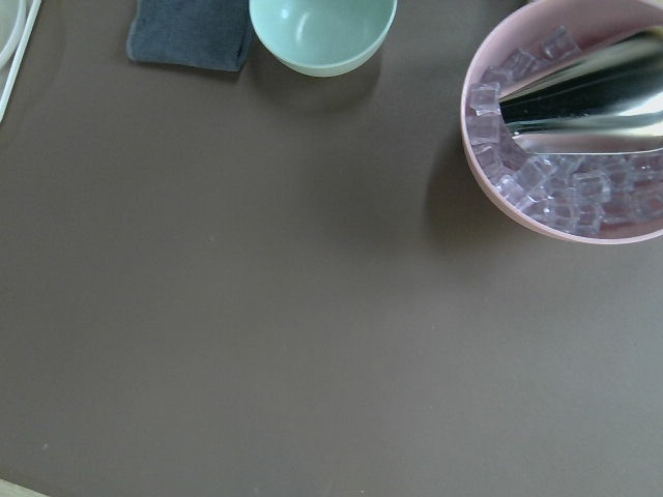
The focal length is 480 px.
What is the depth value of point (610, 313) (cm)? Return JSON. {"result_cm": 42.1}
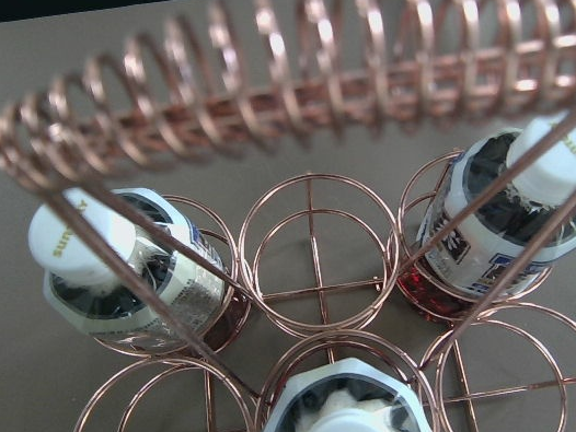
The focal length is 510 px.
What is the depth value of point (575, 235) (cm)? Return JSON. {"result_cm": 19.7}
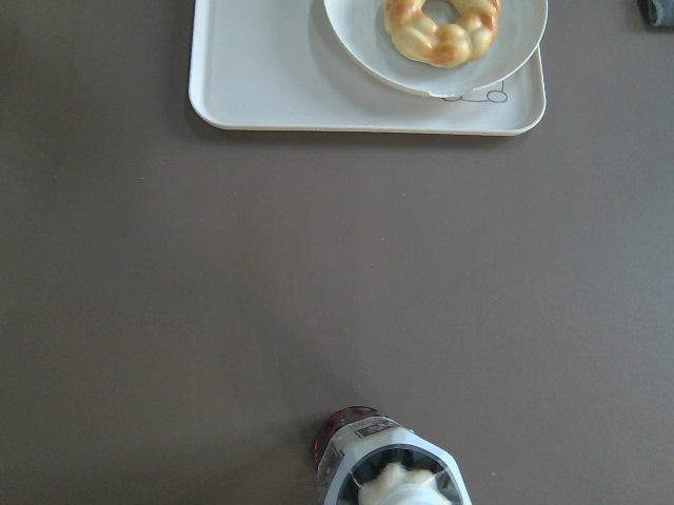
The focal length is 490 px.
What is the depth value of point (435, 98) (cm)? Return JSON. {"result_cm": 42.1}
